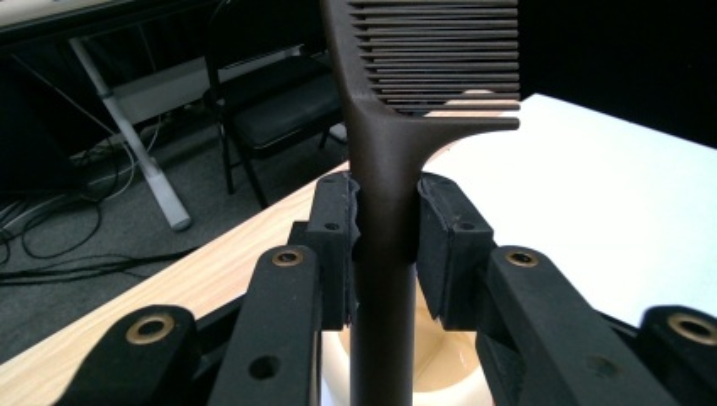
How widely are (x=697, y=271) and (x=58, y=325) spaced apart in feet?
4.79

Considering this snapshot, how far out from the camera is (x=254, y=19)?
2.495 feet

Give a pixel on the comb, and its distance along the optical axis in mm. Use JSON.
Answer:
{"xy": [384, 170], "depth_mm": 98}

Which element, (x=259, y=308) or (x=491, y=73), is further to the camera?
(x=491, y=73)

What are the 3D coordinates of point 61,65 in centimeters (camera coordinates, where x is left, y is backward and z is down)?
(109.8, -134.6, -51.1)

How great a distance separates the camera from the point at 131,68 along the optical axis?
61.78 inches

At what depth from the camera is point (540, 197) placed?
1.224 ft

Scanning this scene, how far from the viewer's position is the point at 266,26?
2.580 ft

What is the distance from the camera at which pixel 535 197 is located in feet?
1.23

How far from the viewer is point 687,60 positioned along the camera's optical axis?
2.696ft

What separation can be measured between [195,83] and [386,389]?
160.7 cm

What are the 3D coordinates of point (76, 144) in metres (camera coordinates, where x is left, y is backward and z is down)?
(1.182, -1.526, -0.246)

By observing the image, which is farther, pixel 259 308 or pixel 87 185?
pixel 87 185

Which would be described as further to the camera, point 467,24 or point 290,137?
point 290,137

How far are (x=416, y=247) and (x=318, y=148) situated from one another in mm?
1535

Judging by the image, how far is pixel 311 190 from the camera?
44.5 centimetres

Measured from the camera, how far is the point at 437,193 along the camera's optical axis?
96mm

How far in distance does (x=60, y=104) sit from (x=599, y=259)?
70.77 inches
